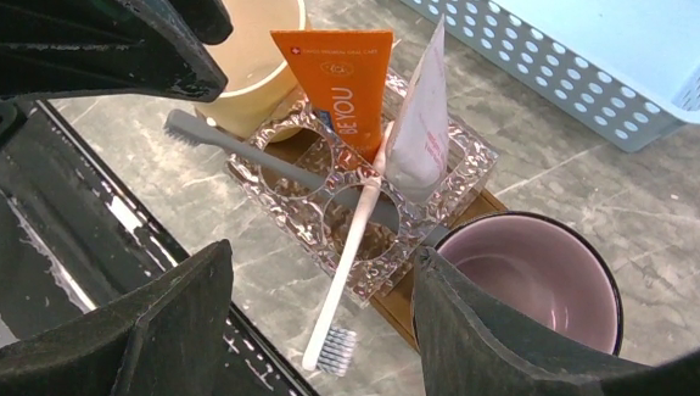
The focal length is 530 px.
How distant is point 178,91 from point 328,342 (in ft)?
0.354

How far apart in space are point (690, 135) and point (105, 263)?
411 mm

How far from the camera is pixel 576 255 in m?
0.239

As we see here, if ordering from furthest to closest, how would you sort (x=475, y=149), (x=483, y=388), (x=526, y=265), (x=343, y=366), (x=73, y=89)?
1. (x=526, y=265)
2. (x=475, y=149)
3. (x=343, y=366)
4. (x=73, y=89)
5. (x=483, y=388)

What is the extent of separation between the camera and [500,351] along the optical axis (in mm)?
75

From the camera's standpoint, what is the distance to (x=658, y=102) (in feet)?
0.898

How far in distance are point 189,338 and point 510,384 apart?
6.9 cm

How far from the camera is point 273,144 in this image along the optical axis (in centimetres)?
27.2

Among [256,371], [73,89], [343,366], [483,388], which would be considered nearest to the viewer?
[483,388]

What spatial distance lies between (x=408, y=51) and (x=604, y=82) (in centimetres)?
14.2

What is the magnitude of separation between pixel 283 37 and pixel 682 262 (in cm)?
28.9

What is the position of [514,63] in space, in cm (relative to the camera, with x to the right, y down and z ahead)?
(10.9, -8.9, 35.1)

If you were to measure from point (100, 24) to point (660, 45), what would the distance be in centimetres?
36.4

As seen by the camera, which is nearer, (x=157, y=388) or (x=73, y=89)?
(x=157, y=388)

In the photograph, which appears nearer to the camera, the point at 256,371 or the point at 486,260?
the point at 486,260

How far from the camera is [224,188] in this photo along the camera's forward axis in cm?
37.8

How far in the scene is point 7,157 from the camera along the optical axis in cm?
39.9

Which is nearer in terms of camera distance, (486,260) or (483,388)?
(483,388)

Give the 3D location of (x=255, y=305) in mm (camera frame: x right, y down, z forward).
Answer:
(-64, 72, 357)

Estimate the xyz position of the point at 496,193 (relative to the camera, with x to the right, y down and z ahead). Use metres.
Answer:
(0.098, -0.003, 0.356)

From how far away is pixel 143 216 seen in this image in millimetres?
380

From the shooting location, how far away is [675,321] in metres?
0.328

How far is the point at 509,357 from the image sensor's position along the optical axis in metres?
0.072
